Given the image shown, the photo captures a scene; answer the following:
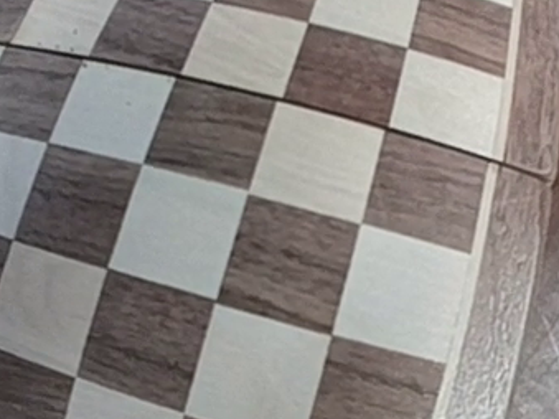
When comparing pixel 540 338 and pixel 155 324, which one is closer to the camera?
pixel 155 324

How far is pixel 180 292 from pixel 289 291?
0.028m

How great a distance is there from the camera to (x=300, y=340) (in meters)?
0.136

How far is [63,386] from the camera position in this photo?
13.3 cm

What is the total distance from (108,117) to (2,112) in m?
0.036

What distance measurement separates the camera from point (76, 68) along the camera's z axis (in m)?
0.159

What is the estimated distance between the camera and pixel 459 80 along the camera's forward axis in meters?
0.156

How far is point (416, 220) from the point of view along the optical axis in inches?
5.66

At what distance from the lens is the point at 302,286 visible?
140 mm

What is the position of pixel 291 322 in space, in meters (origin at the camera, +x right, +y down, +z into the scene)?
(0.003, 0.028, 0.137)

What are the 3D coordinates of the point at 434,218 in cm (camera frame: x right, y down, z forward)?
(4.1, 0.2, 14.4)

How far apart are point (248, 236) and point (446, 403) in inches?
2.63

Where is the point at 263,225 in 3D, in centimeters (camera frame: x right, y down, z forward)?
(-0.4, 0.4, 14.4)

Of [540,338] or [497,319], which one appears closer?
[497,319]

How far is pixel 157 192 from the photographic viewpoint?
0.147 m

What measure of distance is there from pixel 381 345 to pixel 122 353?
6.6 cm

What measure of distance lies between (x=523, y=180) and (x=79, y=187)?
124mm

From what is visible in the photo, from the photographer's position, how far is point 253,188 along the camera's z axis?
0.147m

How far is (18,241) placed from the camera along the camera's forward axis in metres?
0.144

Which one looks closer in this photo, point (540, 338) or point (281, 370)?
point (281, 370)

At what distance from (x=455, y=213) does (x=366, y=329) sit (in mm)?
40
